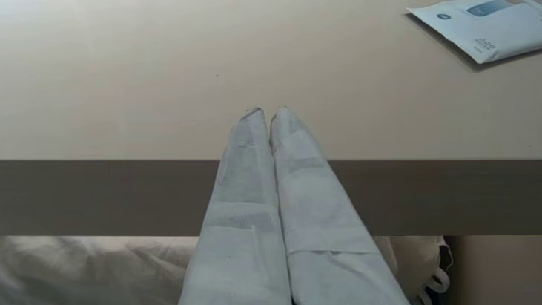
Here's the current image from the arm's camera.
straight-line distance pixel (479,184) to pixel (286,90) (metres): 0.153
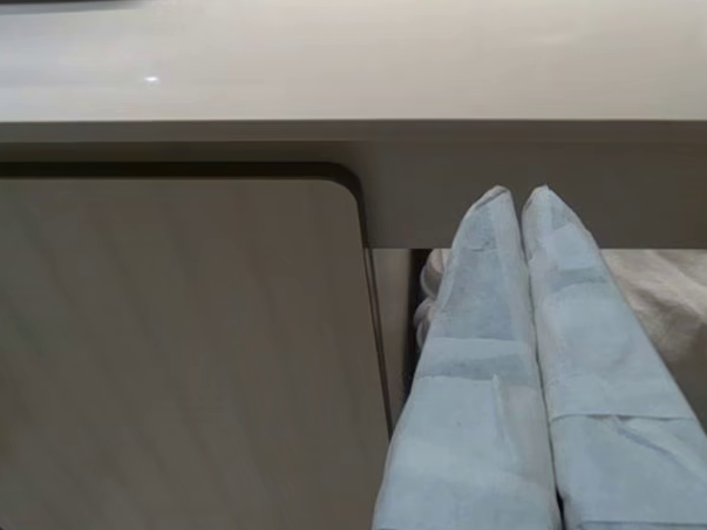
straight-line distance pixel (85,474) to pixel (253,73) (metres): 0.436
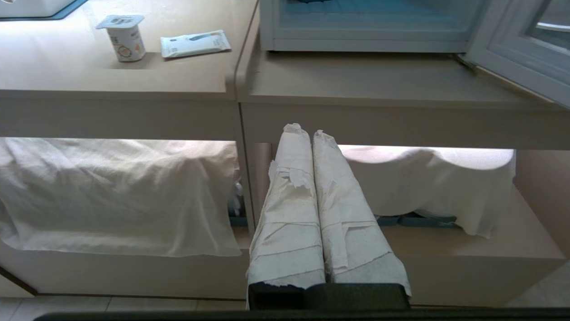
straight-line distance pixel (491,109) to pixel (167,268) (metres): 0.887
